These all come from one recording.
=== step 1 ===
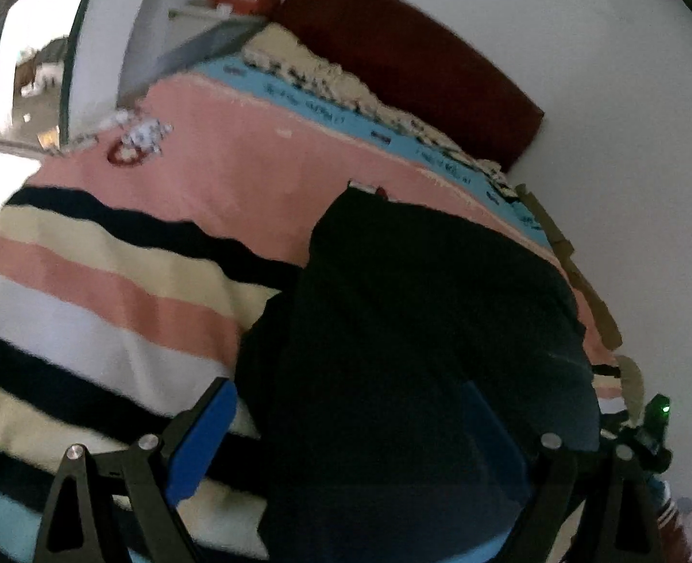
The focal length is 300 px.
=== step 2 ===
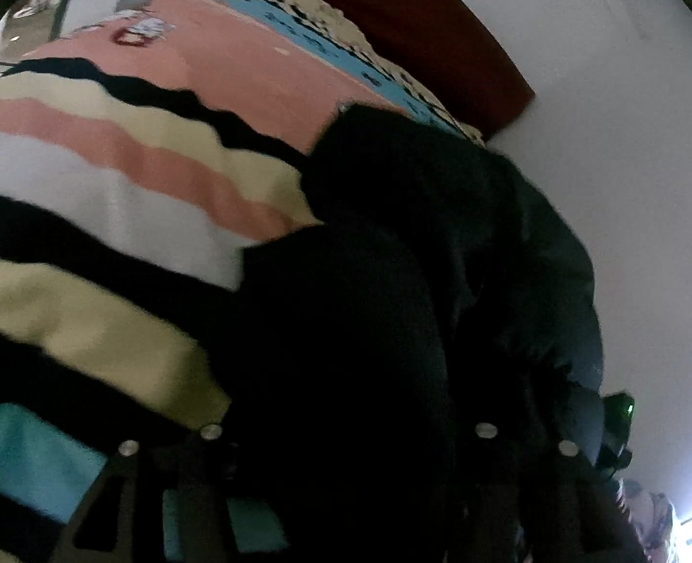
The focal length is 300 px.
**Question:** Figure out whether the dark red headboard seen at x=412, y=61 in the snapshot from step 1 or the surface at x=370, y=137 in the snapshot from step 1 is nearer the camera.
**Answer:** the surface at x=370, y=137 in the snapshot from step 1

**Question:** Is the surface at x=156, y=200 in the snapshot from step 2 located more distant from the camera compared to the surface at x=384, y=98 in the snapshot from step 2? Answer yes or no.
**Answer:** no

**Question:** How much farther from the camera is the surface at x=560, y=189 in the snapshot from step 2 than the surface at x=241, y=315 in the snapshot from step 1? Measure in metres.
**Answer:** 0.850 m

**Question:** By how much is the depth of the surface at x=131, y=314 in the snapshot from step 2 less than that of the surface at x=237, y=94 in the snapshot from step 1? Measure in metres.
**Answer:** 0.457 m

